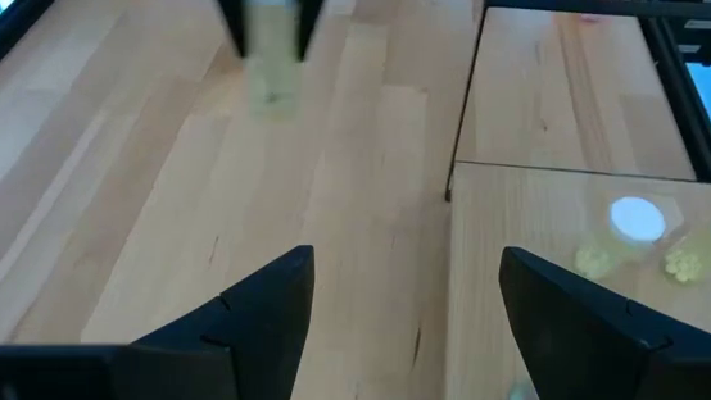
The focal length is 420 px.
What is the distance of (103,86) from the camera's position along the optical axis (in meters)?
0.45

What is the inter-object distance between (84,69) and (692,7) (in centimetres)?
53.7

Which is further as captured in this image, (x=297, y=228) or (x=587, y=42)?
(x=587, y=42)

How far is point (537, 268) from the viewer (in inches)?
3.52

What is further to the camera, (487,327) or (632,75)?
(632,75)

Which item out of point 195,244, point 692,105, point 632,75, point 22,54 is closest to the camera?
point 195,244

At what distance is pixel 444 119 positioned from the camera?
0.40 m

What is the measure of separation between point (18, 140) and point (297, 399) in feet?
1.22

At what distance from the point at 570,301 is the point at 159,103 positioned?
445 mm

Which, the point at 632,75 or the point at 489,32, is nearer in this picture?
the point at 632,75

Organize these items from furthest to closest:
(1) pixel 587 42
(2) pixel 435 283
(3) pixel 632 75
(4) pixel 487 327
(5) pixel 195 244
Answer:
(1) pixel 587 42, (3) pixel 632 75, (5) pixel 195 244, (2) pixel 435 283, (4) pixel 487 327

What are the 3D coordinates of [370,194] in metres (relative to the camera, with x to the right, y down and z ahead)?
(0.013, -0.005, 0.358)

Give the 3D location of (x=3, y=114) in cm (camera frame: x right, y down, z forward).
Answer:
(-35.9, -8.7, 43.2)

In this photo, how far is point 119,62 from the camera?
469mm

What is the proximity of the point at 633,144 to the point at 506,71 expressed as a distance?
142 millimetres

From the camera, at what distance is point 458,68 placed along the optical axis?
0.44 meters

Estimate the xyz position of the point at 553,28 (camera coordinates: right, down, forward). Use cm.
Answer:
(22.8, -19.7, 46.6)

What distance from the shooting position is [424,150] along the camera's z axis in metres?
0.38

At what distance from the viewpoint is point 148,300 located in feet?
1.04

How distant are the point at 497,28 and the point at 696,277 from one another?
1.097 feet

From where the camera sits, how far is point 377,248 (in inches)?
13.00

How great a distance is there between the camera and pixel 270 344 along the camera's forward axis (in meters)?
0.07

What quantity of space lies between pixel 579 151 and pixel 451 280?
0.20 meters
